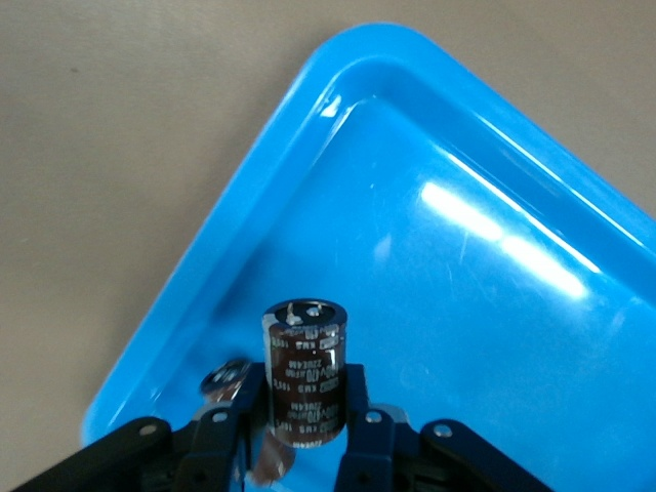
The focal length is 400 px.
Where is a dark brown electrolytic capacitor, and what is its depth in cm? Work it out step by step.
Pixel: (305, 369)
Edges: (304, 298), (304, 447)
Apparent size = 447 - 298 = 149 px
Real size ≈ 5.3 cm
Depth = focal length × real size / apparent size = 400 × 5.3 / 149 = 14.2 cm
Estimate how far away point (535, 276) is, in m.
0.208
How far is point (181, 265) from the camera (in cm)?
17.5
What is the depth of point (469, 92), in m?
0.158
